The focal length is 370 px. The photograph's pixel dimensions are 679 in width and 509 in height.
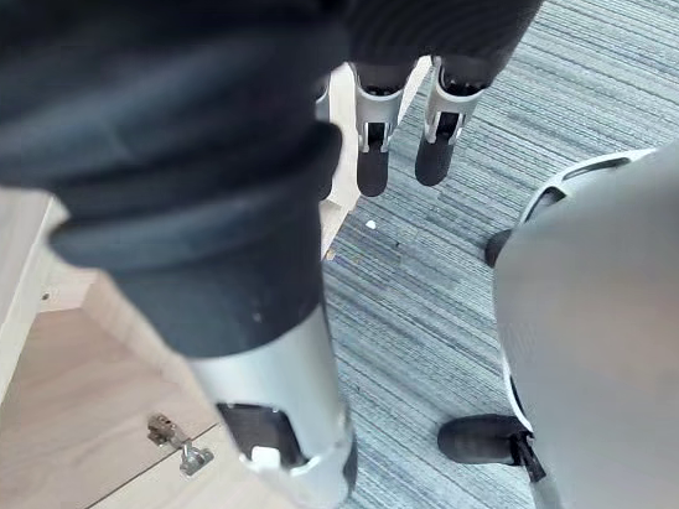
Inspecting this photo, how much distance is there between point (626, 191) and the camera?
0.522 feet

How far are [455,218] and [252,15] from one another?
0.58 meters

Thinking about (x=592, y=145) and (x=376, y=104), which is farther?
(x=592, y=145)

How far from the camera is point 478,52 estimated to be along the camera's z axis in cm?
8.6

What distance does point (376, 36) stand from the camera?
0.07 meters

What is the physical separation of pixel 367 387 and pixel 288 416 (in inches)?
23.10

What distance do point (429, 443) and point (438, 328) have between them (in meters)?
0.18

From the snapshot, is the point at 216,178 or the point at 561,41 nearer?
the point at 216,178

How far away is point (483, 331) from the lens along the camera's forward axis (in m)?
0.57

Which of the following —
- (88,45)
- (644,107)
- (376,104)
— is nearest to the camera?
(88,45)

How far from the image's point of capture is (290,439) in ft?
0.22

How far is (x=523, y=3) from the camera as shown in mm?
75

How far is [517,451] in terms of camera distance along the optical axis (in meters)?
0.53

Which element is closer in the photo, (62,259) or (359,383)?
(62,259)

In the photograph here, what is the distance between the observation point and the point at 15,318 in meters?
0.22

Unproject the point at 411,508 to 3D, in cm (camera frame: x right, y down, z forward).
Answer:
(11.7, 41.1, 58.7)

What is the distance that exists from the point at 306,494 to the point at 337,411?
0.068ft

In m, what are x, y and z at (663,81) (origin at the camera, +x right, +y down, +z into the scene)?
(0.433, -0.231, 0.525)

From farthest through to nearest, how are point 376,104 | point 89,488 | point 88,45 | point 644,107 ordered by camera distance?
1. point 644,107
2. point 89,488
3. point 376,104
4. point 88,45

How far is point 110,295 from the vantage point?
664mm

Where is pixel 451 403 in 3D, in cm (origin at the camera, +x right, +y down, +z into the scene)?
(17.5, 23.3, 57.9)

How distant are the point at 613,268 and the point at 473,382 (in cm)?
47.6

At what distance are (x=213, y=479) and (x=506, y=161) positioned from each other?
2.034ft
